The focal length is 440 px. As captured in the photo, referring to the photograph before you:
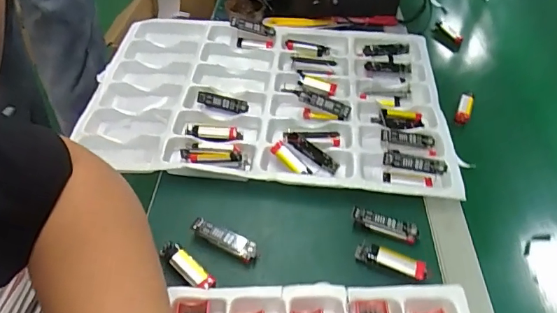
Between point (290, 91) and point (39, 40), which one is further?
point (39, 40)

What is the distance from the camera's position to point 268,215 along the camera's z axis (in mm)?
468

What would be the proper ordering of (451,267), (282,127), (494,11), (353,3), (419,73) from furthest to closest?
(494,11) > (353,3) > (419,73) > (282,127) > (451,267)

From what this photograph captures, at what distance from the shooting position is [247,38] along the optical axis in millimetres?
683

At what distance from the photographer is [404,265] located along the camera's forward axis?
0.417 m

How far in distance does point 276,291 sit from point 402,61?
426 mm

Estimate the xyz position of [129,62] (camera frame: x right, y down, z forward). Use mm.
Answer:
(-213, -135, 636)

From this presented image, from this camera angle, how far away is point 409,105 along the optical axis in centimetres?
59.6

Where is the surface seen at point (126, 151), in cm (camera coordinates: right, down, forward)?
(-18.3, -0.6, 54.3)

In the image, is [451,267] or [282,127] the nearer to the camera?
[451,267]

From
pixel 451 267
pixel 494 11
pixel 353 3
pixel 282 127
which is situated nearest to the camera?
pixel 451 267

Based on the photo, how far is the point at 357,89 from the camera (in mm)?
610

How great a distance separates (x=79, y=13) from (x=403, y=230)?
31.17 inches

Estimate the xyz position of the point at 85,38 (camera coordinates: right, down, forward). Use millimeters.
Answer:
(-407, -250, 943)

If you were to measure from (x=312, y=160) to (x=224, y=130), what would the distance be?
4.43 inches

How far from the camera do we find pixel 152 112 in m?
0.570

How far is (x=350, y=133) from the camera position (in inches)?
21.22

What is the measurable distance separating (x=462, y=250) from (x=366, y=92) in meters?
0.264

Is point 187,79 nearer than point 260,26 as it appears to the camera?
Yes

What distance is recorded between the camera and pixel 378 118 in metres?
0.562

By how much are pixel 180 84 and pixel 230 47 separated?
117mm

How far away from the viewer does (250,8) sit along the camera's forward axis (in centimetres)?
73.1

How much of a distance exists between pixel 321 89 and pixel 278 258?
26.7cm
